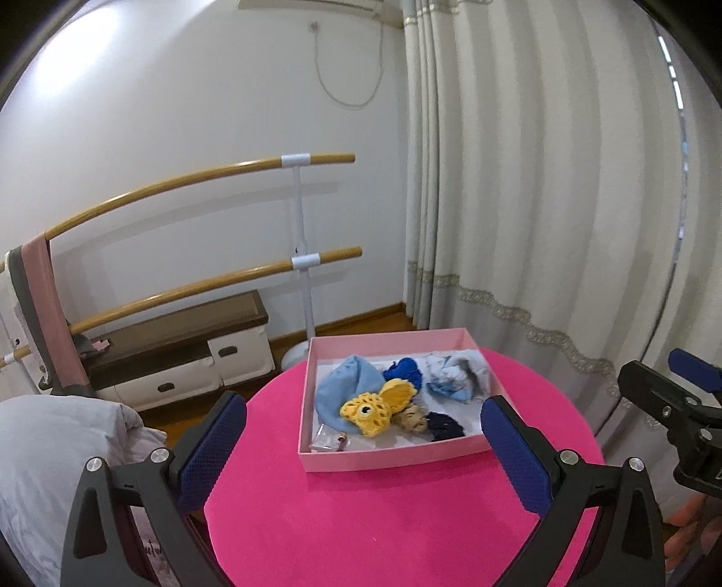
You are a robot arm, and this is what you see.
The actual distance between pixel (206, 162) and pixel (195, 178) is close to 0.278m.
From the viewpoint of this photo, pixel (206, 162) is 1.110m away.
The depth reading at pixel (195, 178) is 0.928m.
